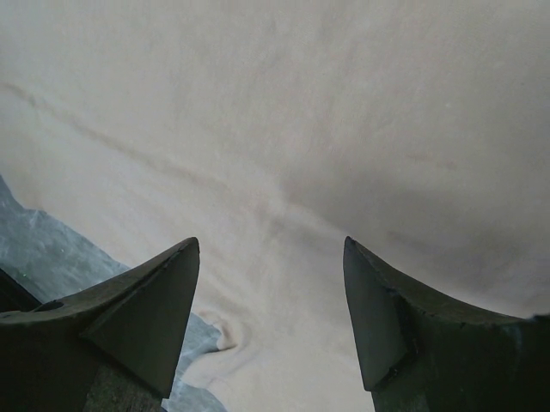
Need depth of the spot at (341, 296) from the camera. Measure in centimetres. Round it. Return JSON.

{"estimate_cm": 19}

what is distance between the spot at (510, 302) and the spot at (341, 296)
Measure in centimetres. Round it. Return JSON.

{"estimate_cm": 8}

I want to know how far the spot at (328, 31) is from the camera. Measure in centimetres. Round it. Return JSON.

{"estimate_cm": 15}

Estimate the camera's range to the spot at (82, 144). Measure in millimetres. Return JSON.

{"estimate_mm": 256}

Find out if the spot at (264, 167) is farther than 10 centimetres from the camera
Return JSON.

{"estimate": true}

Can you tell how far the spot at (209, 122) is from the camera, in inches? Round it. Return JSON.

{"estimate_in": 8}

